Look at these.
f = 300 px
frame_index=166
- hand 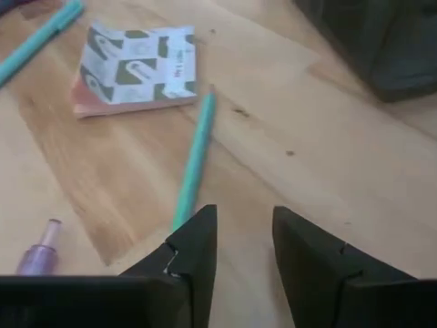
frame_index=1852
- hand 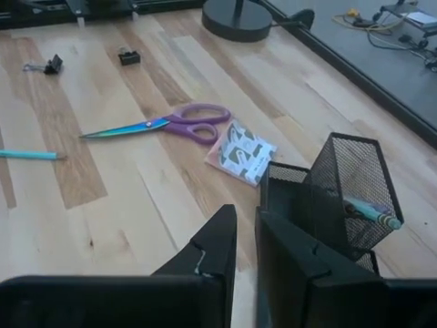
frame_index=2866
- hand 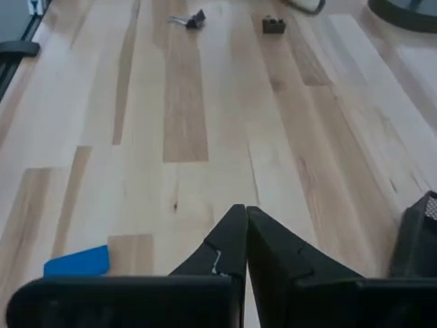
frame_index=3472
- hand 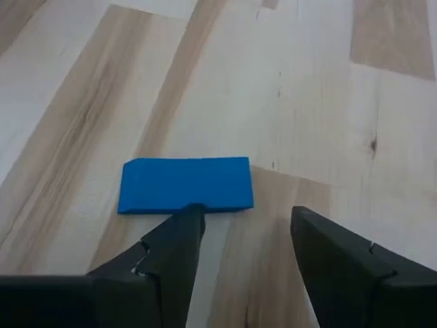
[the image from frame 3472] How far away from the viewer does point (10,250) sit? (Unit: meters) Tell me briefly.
Roughly 0.090 metres.
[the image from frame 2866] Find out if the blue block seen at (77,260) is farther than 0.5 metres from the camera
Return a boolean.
False
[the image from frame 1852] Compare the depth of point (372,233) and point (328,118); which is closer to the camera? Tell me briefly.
Point (372,233) is closest.
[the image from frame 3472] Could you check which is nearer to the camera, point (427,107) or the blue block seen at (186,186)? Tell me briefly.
the blue block seen at (186,186)
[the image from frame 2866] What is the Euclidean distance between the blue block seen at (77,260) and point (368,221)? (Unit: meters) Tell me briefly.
0.251 metres
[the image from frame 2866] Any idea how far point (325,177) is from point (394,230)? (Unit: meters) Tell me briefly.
The distance is about 0.076 metres.
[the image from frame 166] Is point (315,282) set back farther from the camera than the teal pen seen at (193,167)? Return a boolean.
False
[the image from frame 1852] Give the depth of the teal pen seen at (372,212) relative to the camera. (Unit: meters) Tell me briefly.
Around 0.235 metres.
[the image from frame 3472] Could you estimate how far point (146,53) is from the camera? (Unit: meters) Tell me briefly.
Roughly 0.125 metres from the viewpoint.
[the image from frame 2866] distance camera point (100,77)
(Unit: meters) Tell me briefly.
Maybe 0.370 metres.
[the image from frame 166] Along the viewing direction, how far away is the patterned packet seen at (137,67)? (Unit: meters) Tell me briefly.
0.195 metres or so.
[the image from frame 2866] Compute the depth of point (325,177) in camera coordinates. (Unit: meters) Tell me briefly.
Roughly 0.295 metres.
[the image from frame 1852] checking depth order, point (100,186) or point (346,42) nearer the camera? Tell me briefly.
point (100,186)
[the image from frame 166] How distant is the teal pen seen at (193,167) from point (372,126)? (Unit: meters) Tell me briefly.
Estimated: 0.097 metres.
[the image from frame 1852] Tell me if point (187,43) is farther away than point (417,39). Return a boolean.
False
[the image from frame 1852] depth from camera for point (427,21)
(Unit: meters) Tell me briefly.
Looks like 2.933 metres.
